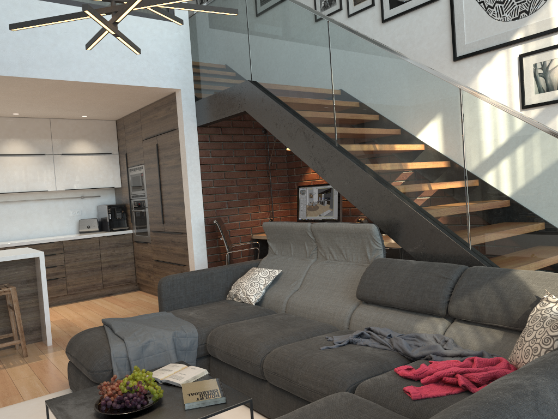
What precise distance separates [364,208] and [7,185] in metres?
4.76

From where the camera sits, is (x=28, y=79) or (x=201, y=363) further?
(x=28, y=79)

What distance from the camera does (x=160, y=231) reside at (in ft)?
19.5

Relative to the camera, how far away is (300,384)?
230 cm

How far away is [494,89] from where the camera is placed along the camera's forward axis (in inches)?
150

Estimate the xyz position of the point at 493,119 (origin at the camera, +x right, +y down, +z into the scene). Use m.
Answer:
(1.18, -0.49, 2.65)

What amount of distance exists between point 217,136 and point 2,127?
110 inches

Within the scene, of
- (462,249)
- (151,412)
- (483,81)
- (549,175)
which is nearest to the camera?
(151,412)

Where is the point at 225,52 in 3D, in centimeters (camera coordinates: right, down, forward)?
(-52, -155, 476)

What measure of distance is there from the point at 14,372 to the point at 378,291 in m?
2.85

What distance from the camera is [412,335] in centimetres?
253

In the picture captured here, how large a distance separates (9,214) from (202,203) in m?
2.85

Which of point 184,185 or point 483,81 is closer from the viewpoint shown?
point 483,81

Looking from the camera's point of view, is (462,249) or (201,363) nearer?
(462,249)

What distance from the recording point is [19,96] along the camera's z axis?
498 cm

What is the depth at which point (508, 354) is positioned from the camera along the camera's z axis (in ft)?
7.19

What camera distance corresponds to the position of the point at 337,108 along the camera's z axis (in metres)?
3.60

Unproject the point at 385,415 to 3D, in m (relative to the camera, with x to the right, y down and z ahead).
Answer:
(0.38, 0.74, 1.75)

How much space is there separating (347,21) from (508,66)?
1859 millimetres

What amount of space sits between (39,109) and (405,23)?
13.9 feet

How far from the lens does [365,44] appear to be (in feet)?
10.9

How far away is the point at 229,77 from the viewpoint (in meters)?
4.75

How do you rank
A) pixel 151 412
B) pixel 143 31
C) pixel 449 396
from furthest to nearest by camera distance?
pixel 143 31
pixel 151 412
pixel 449 396
